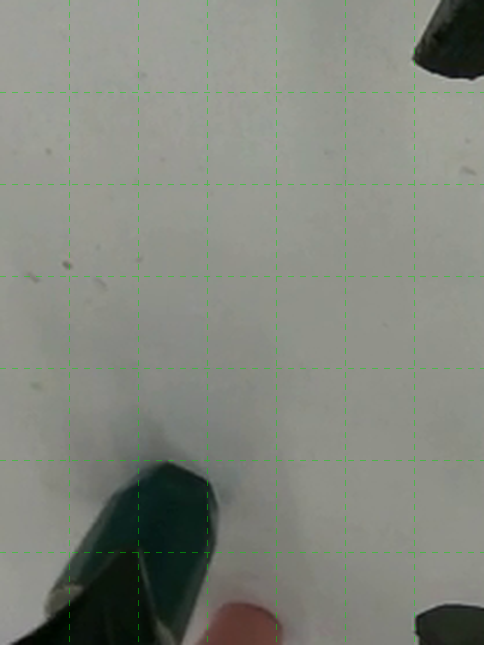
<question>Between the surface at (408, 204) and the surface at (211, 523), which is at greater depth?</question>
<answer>The surface at (211, 523).</answer>
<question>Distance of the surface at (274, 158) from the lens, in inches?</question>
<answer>17.2 in.</answer>
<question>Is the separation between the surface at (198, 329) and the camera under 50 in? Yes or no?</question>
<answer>Yes.</answer>
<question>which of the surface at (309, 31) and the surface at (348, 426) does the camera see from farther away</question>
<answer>The surface at (348, 426).</answer>
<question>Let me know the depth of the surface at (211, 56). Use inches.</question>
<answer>16.3 in.</answer>
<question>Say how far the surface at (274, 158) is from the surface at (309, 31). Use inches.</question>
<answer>2.6 in.</answer>
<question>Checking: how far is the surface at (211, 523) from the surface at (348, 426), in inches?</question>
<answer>4.9 in.</answer>
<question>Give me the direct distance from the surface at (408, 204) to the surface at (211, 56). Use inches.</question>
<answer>4.5 in.</answer>
